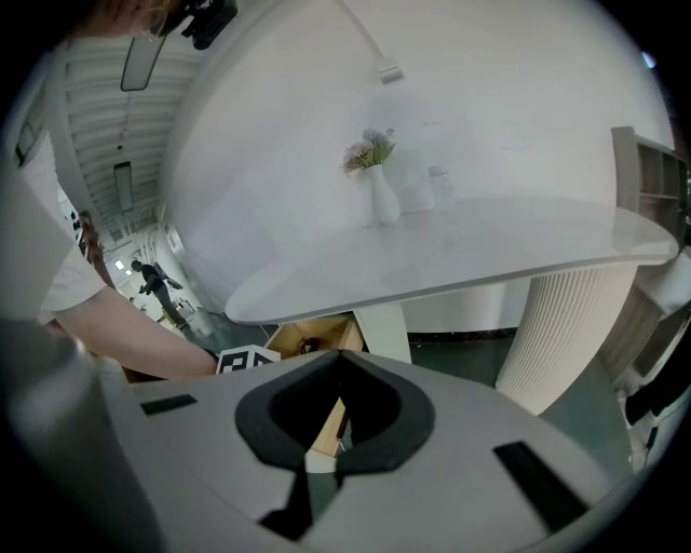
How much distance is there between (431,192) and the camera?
20.89 inches

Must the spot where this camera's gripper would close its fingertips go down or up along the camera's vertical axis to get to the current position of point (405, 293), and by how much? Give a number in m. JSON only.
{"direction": "up", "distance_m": 0.028}

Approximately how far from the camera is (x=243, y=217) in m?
1.012

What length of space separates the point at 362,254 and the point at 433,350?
0.749m

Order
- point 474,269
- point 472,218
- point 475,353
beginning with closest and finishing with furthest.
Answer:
point 474,269 → point 472,218 → point 475,353

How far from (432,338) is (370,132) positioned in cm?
98.9

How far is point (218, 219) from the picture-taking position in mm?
1156

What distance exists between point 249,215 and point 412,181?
99.4 cm

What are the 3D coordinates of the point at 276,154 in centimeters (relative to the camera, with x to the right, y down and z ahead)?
(-34.6, -59.7, 69.6)

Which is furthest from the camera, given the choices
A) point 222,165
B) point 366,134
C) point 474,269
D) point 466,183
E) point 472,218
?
point 222,165

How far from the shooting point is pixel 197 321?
254.7cm

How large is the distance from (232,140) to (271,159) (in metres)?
0.408

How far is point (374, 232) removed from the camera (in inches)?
19.19

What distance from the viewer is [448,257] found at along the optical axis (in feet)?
0.683

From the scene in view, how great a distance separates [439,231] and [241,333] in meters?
2.163

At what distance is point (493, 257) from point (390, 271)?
0.471 feet

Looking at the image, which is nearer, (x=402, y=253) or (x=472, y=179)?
(x=402, y=253)

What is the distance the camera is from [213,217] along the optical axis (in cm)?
118.3

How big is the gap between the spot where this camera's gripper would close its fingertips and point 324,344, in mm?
382

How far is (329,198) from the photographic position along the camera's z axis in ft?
2.314

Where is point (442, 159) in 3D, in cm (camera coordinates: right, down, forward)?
(34.9, -39.8, 45.8)

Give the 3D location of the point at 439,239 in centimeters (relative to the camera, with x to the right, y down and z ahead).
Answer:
(17.9, -5.9, 27.5)

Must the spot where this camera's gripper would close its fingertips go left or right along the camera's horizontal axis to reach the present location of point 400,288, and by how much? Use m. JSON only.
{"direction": "right", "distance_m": 0.074}

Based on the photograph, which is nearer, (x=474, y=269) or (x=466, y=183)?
(x=474, y=269)

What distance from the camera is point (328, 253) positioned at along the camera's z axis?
451mm

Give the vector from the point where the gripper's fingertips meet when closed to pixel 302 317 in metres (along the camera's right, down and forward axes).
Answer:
(-0.050, 0.010, 0.108)
